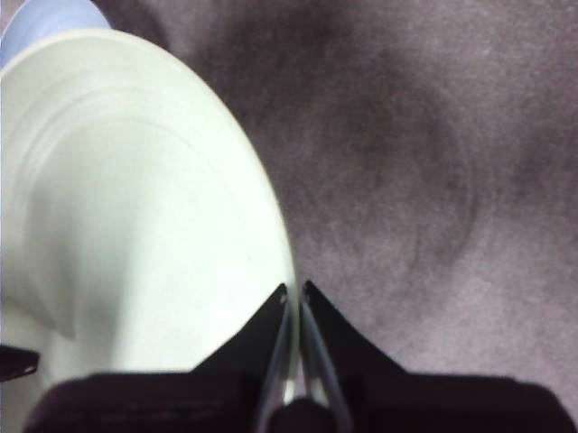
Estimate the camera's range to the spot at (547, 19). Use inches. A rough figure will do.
6 in.
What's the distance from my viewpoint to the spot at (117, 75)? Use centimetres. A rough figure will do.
15 cm.
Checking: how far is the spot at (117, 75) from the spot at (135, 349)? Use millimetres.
115 mm.
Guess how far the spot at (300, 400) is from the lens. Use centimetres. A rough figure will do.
7 cm.
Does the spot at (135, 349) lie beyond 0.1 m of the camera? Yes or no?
Yes.
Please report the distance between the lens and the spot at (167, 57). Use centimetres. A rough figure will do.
14 cm.
